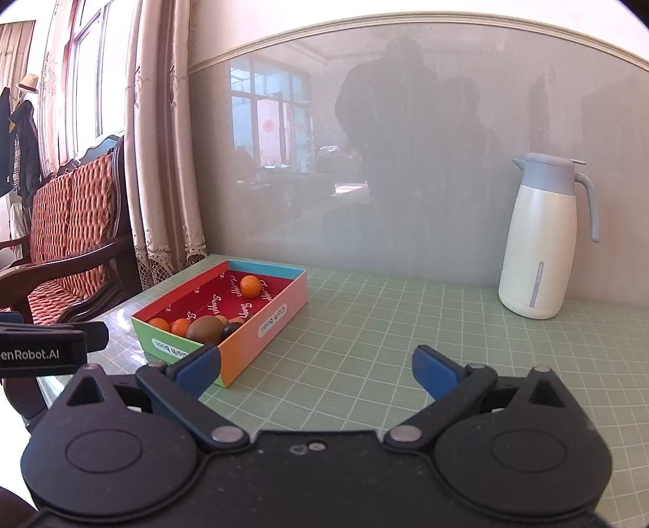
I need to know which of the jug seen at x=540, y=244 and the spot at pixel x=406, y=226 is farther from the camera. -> The spot at pixel x=406, y=226
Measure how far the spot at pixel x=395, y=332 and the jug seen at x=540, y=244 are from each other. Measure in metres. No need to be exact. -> 0.27 metres
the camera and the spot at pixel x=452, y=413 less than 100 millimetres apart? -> Yes
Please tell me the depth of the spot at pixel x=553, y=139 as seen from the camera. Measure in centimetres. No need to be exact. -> 39 centimetres
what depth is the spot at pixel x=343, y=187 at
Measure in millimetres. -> 613 millimetres
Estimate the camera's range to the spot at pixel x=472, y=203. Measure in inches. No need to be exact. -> 20 inches
